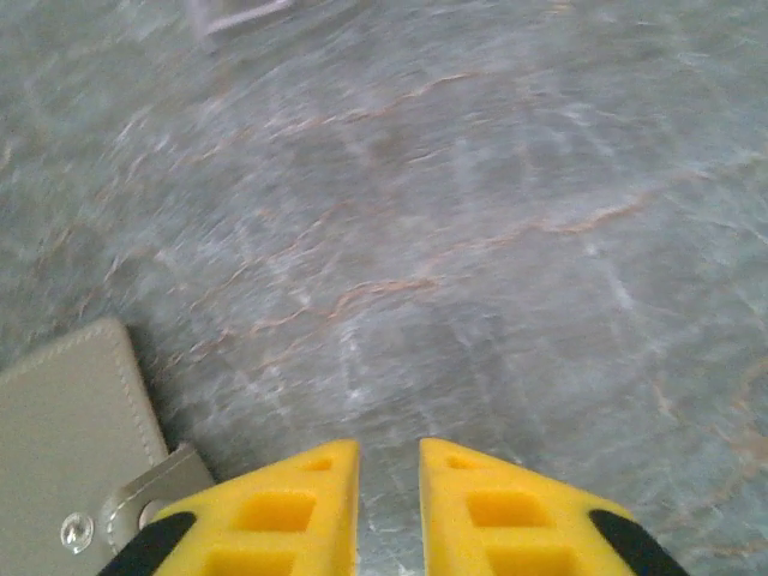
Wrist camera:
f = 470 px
Q1. Is the tool tip left of the wallet located at (89, 473)? Reply YES or NO.
A1. NO

Q2. Find the depth of the wallet located at (89, 473).
A2. about 132 millimeters

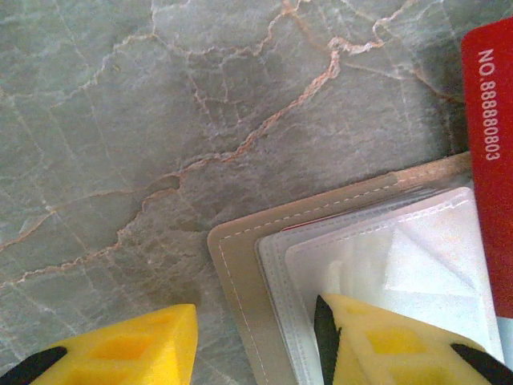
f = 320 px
Q3. Is the tool tip left of the red VIP card located at (486, 46)? Reply YES or NO.
A3. YES

Q4. Find the depth of the red VIP card located at (486, 46).
A4. about 73 millimeters

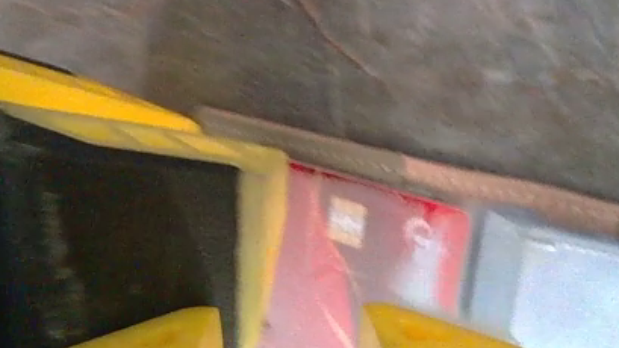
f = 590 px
Q5. Is the tool tip left of the red credit card located at (363, 241)? Reply YES or NO.
A5. YES

Q6. Find the depth of the red credit card located at (363, 241).
A6. about 135 millimeters

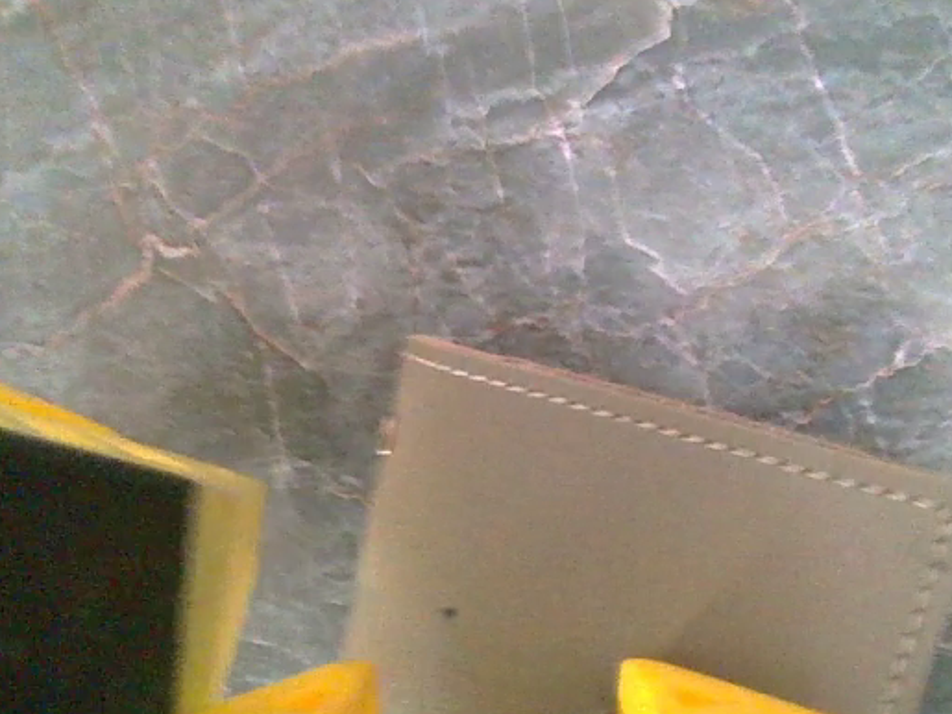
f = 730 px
Q7. Find the depth of the tan stitched holder located at (570, 524).
A7. about 99 millimeters

